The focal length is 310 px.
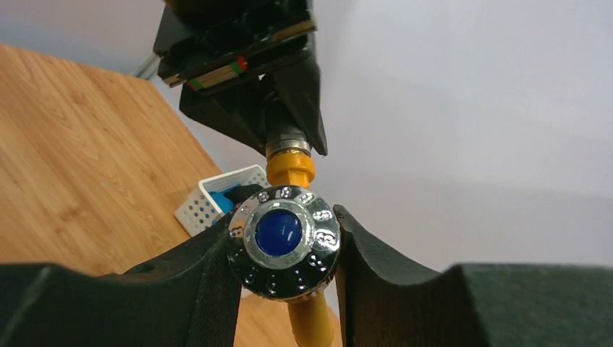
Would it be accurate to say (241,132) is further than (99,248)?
No

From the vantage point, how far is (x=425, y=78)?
2.258 feet

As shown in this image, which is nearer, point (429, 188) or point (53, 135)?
point (53, 135)

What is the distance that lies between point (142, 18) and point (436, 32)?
64.6 cm

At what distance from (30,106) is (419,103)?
707 mm

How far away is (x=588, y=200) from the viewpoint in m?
0.649

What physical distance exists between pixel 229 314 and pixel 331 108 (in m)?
0.670

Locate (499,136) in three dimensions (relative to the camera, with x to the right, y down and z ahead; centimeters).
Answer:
(41.8, -8.0, 67.0)

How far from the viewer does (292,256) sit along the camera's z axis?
0.097 meters

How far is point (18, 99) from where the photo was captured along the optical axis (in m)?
0.440

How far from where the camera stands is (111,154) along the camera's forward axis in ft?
1.693

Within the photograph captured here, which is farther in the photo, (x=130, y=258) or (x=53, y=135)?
(x=53, y=135)

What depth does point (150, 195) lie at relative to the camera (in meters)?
0.526

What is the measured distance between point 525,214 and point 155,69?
959 millimetres

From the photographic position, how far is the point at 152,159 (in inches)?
23.47

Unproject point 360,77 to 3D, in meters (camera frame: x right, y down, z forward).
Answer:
(0.124, -0.221, 0.718)

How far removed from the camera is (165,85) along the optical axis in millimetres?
811

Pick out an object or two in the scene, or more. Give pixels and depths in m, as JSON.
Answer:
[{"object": "yellow tap", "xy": [289, 167], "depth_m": 0.164}]
